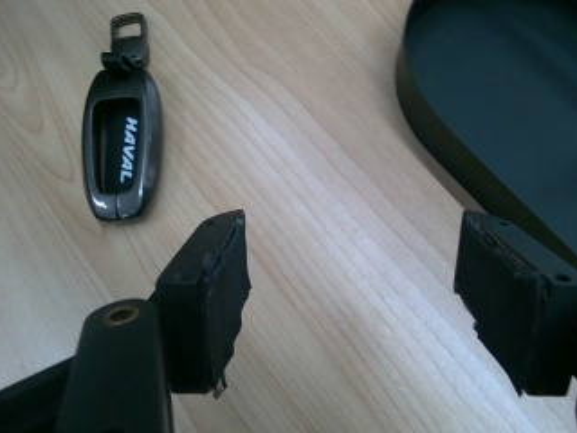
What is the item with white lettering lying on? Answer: A light wood-grain surface
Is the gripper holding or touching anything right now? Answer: No, its fingers are open with nothing between them.
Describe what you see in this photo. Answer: A dark key fob case with a metal clip lies on a light wood-grain surface. A black tray-like object with a raised, rounded rim is partly in view at the upper right. Two black gripper fingers with worn pads reach in from the lower part of the picture.
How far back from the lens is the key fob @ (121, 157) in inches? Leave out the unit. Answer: 8.3
